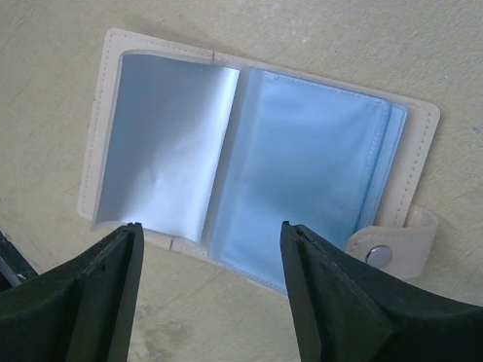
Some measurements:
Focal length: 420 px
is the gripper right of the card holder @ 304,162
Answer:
no
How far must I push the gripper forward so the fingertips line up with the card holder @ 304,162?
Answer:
roughly 3.8 cm
